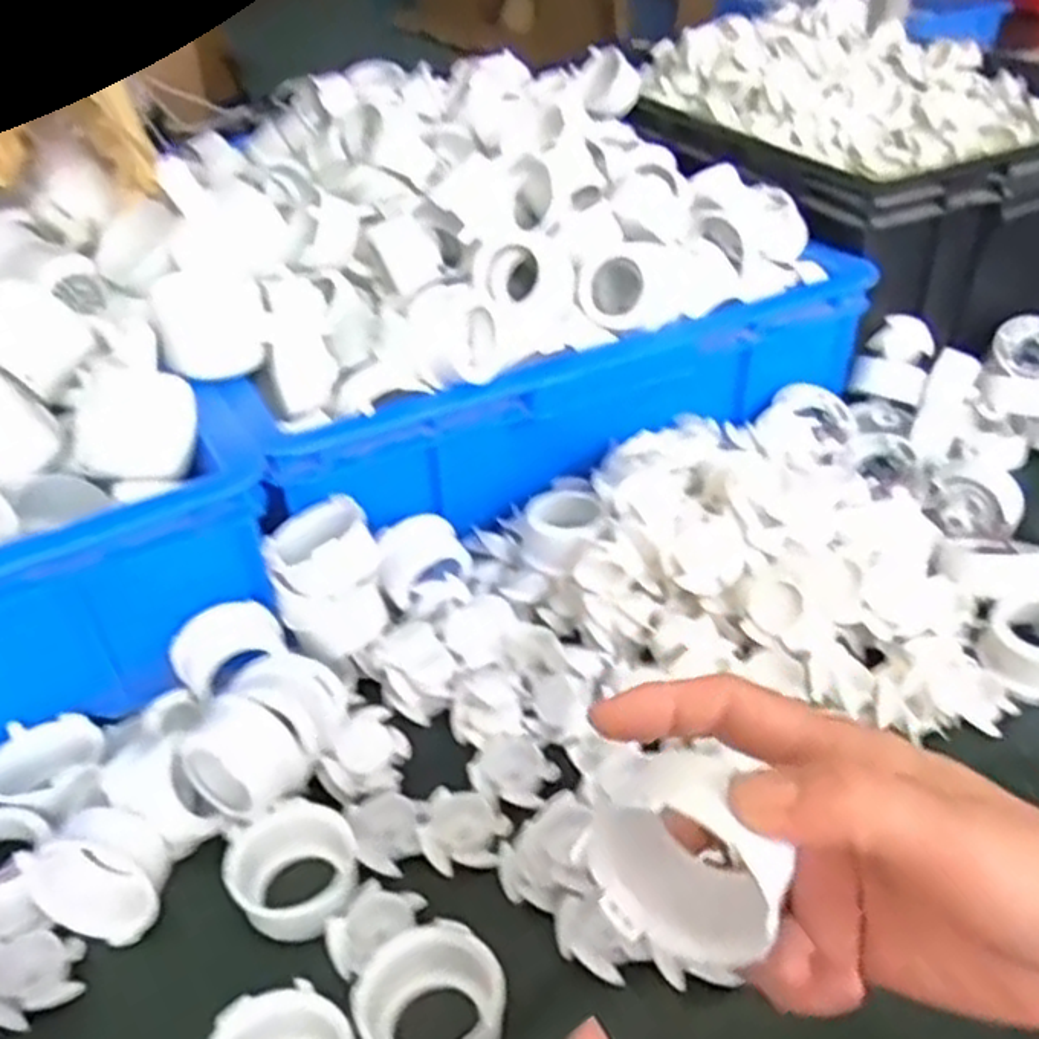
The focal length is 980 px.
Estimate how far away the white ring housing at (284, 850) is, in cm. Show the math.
Endpoints: (290, 800), (290, 942)
True span ≈ 6.3 cm
Span in pixels = 942 - 800 = 142 px
Distance = focal length × true span / span in pixels = 980 × 6.3 / 142 = 43.5 cm
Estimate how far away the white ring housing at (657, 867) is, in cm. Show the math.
Endpoints: (690, 749), (690, 965)
True span ≈ 5.7 cm
Span in pixels = 965 - 749 = 216 px
Distance = focal length × true span / span in pixels = 980 × 5.7 / 216 = 25.9 cm
